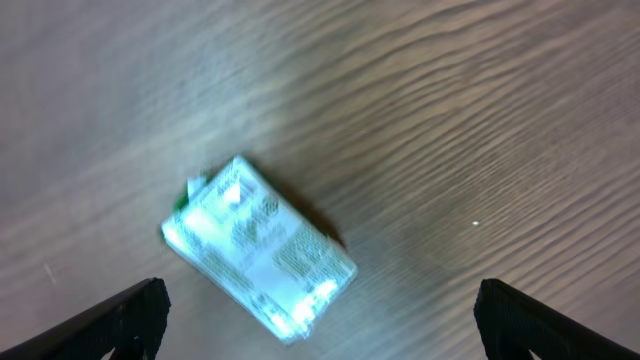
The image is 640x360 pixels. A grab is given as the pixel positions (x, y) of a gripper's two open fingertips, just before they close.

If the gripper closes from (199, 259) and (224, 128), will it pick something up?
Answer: No

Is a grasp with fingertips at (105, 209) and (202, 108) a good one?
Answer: No

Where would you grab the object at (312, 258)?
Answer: [[218, 287], [310, 192]]

